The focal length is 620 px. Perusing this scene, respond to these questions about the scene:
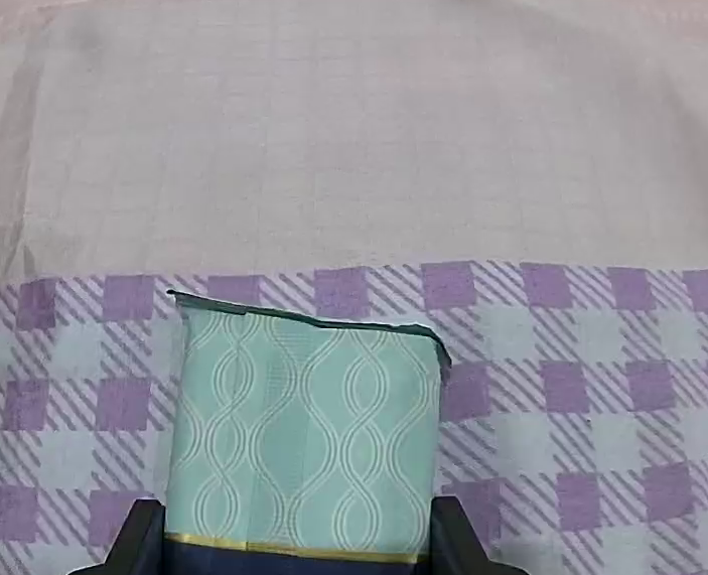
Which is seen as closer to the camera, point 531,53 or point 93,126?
point 93,126

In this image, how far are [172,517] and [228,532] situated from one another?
0.01 m

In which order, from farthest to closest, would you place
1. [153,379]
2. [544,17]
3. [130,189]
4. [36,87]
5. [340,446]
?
[544,17] > [36,87] > [130,189] > [153,379] > [340,446]

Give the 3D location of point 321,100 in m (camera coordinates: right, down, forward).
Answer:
(-0.009, -0.054, 0.174)

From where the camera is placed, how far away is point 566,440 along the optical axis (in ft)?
0.42

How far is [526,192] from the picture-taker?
0.16 m

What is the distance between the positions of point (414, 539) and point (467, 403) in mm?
39

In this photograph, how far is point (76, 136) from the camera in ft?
0.55

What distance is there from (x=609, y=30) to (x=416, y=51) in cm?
7.7

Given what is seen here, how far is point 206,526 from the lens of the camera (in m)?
0.10

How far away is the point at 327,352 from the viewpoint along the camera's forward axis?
4.61 inches

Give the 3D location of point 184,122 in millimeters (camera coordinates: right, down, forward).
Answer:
(-47, -48, 169)

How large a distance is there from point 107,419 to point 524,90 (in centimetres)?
15.0

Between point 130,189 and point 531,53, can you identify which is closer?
point 130,189

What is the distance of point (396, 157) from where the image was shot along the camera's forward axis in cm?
16.5

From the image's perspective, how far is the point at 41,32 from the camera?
19.5 cm

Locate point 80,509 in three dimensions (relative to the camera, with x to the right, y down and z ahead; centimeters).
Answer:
(-5.8, 4.6, 11.6)

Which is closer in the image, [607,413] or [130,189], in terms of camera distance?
[607,413]

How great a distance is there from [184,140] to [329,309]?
67 mm

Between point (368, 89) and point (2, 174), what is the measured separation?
0.363ft

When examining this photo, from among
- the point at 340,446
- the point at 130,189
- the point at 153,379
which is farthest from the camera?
the point at 130,189

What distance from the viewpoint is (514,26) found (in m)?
0.20

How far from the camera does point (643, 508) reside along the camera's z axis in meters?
0.12
